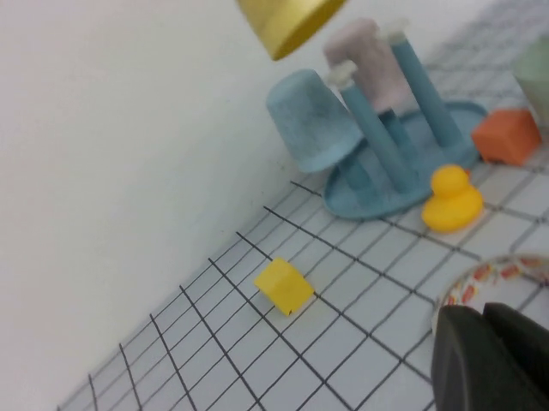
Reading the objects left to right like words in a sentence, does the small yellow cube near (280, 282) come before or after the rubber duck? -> before
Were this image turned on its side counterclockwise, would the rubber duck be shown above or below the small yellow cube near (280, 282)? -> above
